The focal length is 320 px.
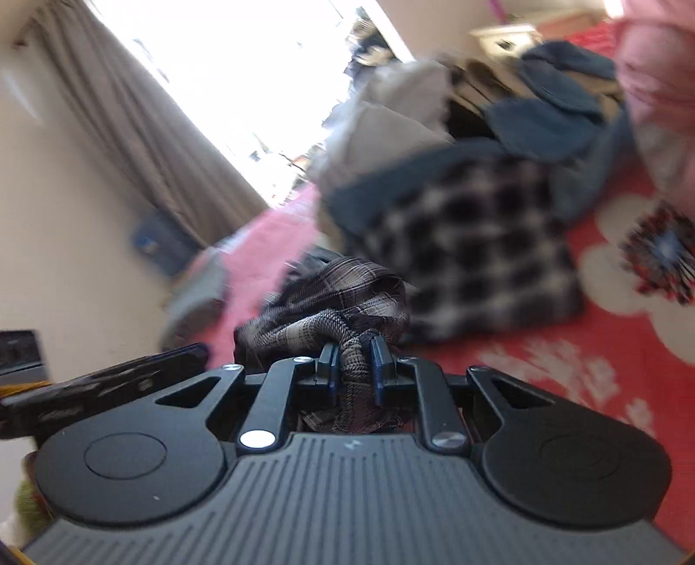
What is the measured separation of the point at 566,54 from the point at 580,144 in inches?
10.74

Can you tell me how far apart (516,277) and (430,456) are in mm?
283

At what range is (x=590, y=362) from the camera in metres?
0.21

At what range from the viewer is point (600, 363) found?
203 mm

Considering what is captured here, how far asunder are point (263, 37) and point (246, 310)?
337.5 cm

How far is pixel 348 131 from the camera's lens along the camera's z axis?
39.7 cm

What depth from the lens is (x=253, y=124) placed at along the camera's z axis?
298.0cm

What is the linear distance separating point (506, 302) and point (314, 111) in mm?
3472

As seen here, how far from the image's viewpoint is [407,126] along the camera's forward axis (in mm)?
363

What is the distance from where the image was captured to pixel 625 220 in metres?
0.26

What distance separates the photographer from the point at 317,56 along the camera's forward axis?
9.126ft

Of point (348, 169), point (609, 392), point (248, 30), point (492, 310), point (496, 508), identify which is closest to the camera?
point (496, 508)

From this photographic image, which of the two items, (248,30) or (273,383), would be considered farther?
(248,30)

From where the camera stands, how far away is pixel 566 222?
304mm

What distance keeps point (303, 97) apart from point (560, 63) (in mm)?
3237

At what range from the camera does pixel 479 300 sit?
0.30 m

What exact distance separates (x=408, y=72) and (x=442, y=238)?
24.2 centimetres

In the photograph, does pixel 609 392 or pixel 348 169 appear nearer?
pixel 609 392

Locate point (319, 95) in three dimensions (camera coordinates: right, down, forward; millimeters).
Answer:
(-391, -2128, 3015)

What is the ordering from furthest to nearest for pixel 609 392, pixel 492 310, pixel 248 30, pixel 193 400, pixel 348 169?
pixel 248 30 > pixel 348 169 > pixel 492 310 > pixel 609 392 > pixel 193 400

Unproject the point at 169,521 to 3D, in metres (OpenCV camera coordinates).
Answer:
(-0.030, 0.037, 0.036)

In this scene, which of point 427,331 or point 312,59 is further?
point 312,59

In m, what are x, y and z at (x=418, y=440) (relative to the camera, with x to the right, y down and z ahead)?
(0.013, 0.031, 0.062)
